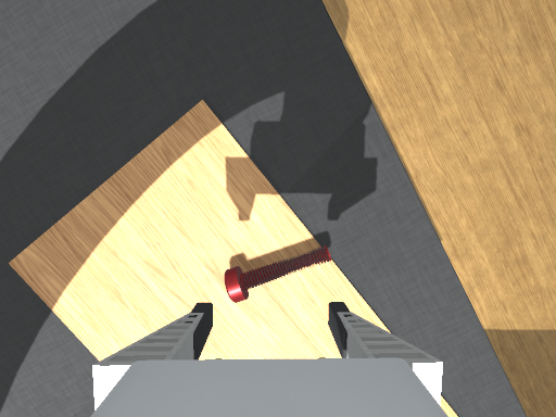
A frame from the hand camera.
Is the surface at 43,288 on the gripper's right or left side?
Left.
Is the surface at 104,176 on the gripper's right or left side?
Left.
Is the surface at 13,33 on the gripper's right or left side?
Left.
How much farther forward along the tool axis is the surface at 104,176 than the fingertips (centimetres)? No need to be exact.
10 cm or so.
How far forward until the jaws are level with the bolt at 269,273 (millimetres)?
Roughly 75 mm.
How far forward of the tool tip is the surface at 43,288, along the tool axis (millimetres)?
That'd be 99 mm.
